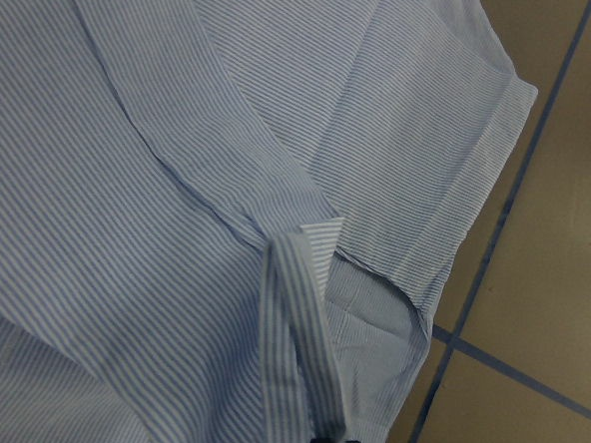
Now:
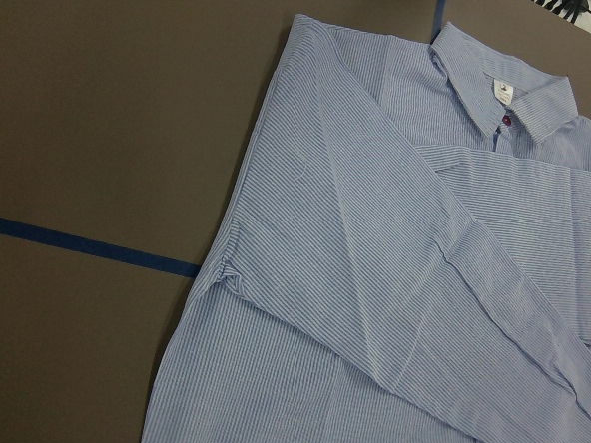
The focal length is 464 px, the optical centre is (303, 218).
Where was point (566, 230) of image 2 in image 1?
[340, 58]
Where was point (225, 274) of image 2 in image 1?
out of view
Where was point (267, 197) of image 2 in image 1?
out of view
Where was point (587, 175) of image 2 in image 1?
[412, 0]
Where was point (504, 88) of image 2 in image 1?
out of view
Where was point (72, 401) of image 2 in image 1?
out of view
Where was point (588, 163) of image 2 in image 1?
out of view
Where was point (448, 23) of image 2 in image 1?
out of view
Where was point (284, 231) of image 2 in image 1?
out of view
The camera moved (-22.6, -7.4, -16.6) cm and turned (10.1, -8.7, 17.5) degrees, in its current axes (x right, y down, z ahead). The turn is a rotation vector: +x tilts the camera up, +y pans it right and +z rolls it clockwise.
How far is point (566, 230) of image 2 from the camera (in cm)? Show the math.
In image 1: (340, 58)
Lens distortion: small
Without the rotation = (340, 58) rotated by (-10.1, 8.7, -17.5) degrees = (371, 128)
Parallax in x = 371 − 566 = -195 px
Pixels from centre = 371 − 303 = 68 px
Depth = (focal length × move right − pixels from centre × move ahead) / parallax = (464 × (-22.6) − 68 × (-16.6)) / (-195) = (-10486.4 − (-1128.8)) / (-195) = -9357.6 / (-195) = 48.0 cm
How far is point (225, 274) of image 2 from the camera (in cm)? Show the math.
In image 1: out of view, so can't triangulate
Depth ≈ 33.4 cm
